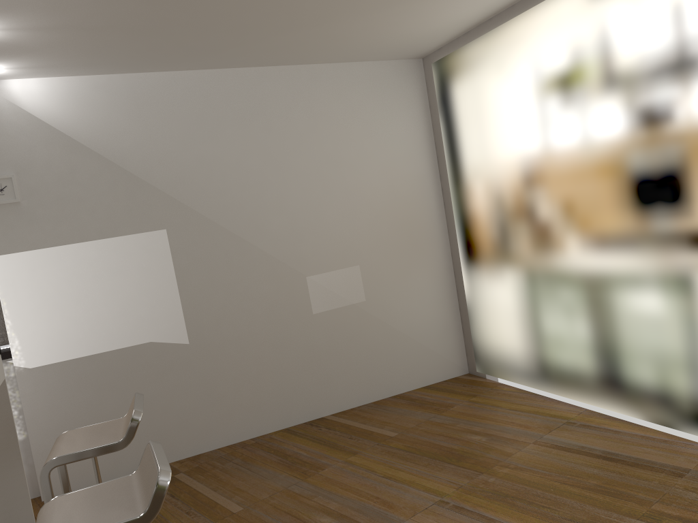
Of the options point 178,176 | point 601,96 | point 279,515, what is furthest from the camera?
point 178,176

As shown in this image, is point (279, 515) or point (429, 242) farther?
point (429, 242)

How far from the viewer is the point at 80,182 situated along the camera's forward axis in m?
4.07

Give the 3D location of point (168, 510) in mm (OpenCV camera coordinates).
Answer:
(-1064, 1465, 3555)

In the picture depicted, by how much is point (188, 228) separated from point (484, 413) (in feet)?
8.19

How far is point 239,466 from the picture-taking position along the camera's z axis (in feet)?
13.3

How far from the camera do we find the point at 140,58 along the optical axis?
3911 mm

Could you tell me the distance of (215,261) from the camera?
14.6 feet

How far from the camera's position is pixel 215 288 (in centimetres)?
444

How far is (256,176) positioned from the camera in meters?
4.55

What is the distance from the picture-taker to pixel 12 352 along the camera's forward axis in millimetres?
3916

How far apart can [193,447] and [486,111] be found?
3.26 meters

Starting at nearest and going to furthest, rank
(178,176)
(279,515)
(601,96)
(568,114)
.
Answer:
(279,515) < (601,96) < (568,114) < (178,176)

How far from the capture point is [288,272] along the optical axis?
466cm

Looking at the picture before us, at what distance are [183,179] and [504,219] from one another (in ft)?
7.76

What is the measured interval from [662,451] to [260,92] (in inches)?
140

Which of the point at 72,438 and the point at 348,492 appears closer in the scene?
the point at 72,438

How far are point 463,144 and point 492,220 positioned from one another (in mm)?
661

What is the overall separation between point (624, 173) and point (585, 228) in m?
0.45

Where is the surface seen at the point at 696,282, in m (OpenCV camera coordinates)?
(1.81, 0.11, 3.15)

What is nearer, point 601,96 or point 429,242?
point 601,96

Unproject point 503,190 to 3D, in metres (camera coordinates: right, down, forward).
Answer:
(1.13, -0.52, 4.44)

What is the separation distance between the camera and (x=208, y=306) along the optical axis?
442 cm
